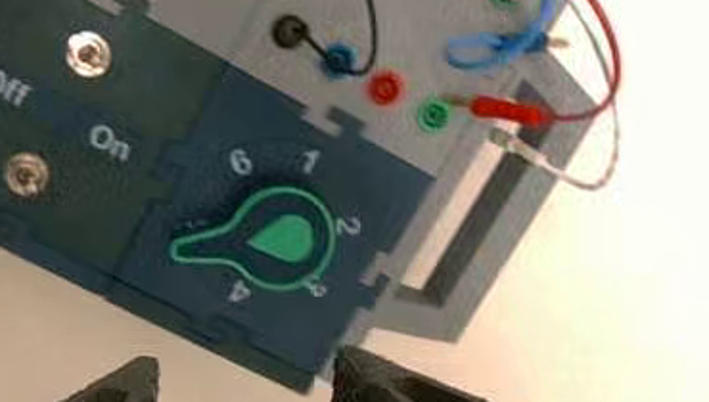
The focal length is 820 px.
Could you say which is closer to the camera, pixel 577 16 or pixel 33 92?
pixel 33 92

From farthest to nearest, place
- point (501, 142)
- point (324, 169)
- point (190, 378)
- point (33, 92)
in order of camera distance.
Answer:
1. point (190, 378)
2. point (501, 142)
3. point (324, 169)
4. point (33, 92)

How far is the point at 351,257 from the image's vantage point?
1.156 feet

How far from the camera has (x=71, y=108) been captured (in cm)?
31.2

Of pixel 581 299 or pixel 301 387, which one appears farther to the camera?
pixel 581 299

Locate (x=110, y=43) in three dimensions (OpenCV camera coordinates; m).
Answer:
(-0.096, -0.062, 0.311)

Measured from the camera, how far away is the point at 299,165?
0.339 metres

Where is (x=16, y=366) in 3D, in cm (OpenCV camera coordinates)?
(-18.1, 8.9, 41.1)

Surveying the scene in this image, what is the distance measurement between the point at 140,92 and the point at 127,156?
0.085 feet

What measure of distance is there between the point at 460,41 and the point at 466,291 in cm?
10.7

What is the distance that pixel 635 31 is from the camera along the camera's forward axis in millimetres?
458

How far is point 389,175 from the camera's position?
0.349m

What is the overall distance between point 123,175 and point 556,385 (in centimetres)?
29.0

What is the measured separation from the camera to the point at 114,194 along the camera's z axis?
32.2 centimetres

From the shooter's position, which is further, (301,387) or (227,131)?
(301,387)

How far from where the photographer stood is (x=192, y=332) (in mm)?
342

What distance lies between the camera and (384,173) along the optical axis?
34.8 centimetres

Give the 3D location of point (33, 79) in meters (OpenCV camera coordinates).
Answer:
(-0.126, -0.048, 0.306)

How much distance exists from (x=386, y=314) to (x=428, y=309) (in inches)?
0.73

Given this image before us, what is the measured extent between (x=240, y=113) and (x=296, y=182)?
0.037 metres

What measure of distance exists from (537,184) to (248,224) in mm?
131

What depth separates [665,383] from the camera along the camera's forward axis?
0.506 m

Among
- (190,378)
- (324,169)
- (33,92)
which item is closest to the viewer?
(33,92)
